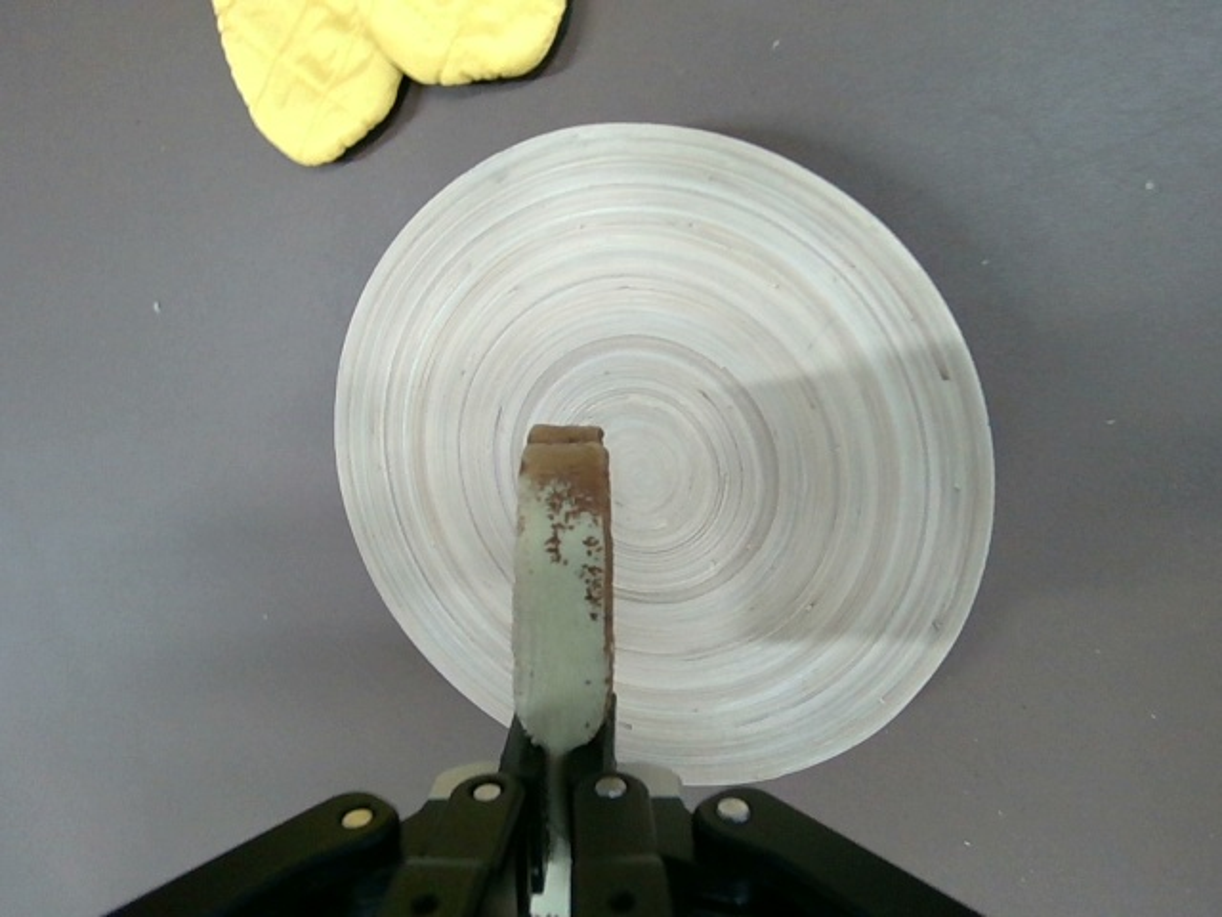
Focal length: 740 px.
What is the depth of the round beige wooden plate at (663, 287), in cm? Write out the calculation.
True size ≈ 28.9 cm
Edges: (345, 341), (986, 550)
Apparent size = √((986 − 345)² + (550 − 341)²) = 674 px
Depth = focal length × true size ÷ apparent size = 740 × 28.9 ÷ 674 = 31.7 cm
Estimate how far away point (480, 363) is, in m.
0.35
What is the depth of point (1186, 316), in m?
0.27
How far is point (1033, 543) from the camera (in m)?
0.32
